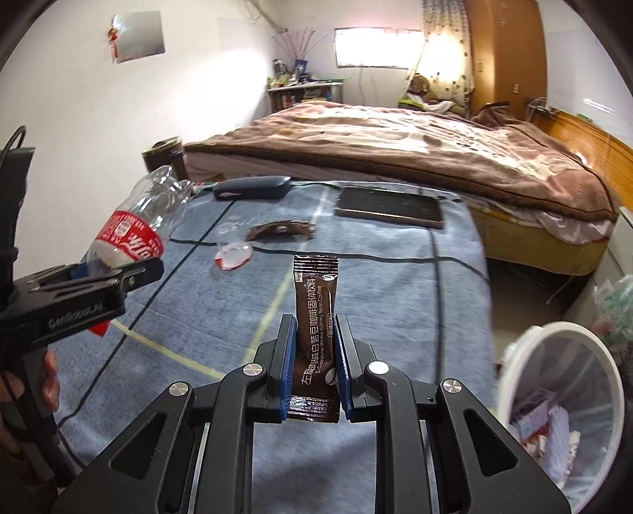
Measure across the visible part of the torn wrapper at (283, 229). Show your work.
Physical span: about 9.0 cm
Edges: (246, 232), (314, 228)
Span in the image = sqrt((314 - 246)^2 + (232 - 228)^2) = 68 px
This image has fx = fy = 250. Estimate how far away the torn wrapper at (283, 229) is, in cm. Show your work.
Depth = focal length * physical span / span in the image = 250 * 9.0 / 68 = 33.1 cm
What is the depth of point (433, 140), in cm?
80.4
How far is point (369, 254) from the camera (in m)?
0.265
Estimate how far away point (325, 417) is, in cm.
8.5
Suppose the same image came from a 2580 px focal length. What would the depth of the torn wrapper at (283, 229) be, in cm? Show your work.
Depth = focal length * physical span / span in the image = 2580 * 9.0 / 68 = 341.5 cm
